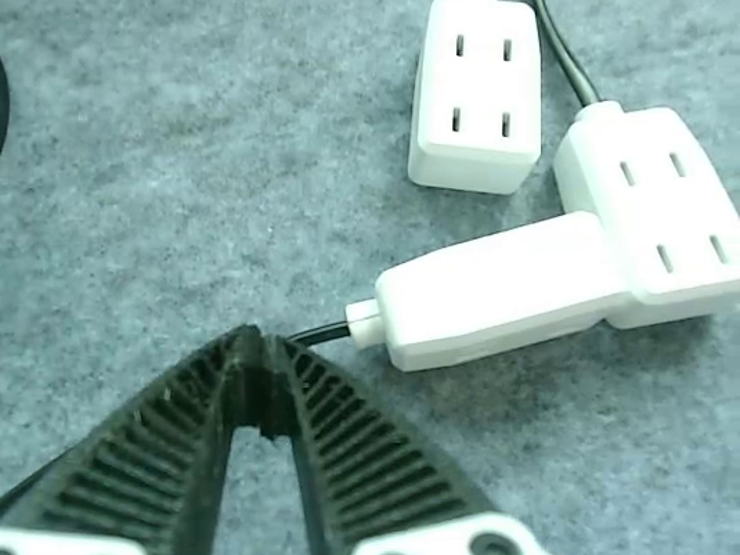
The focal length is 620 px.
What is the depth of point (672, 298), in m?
0.131
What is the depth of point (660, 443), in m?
0.140
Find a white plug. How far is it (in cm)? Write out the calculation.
Position in the image: (477, 87)
Endpoints: (415, 85), (539, 96)
Size in the image = √((539 − 415)² + (96 − 85)²) = 124 px
True size ≈ 3.0 cm
Distance from the camera = focal length × true size / size in the image = 620 × 3.0 / 124 = 15.0 cm
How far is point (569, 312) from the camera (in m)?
0.128
